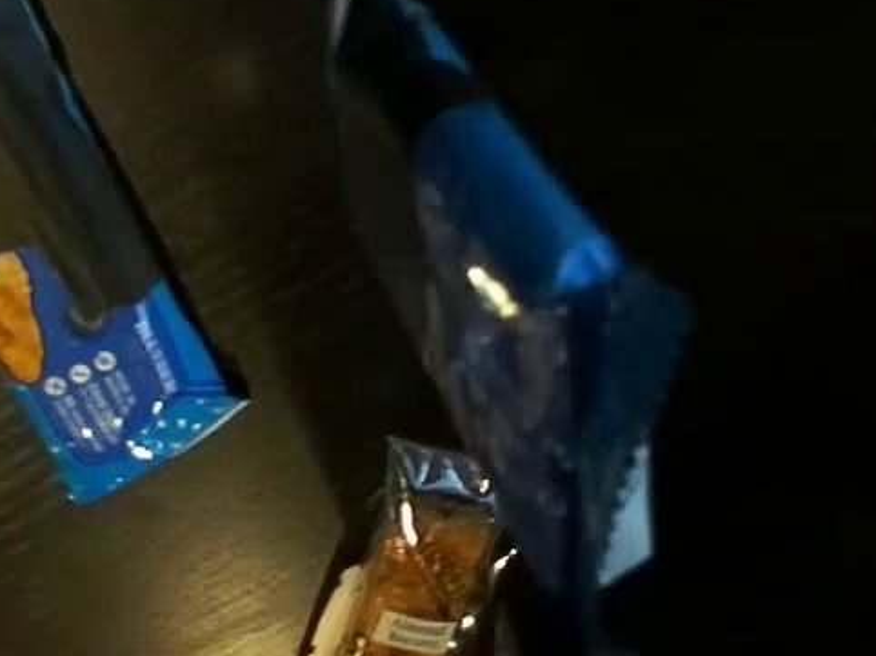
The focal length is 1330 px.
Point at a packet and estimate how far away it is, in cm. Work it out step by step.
Pixel: (397, 626)
Edges: (336, 592), (468, 646)
Size in the image = √((468 − 336)² + (646 − 592)²) = 143 px
Physical size ≈ 3.8 cm
Distance = focal length × physical size ÷ size in the image = 1330 × 3.8 ÷ 143 = 35.3 cm
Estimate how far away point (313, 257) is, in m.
0.310
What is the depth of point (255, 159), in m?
0.295
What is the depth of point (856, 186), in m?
0.320
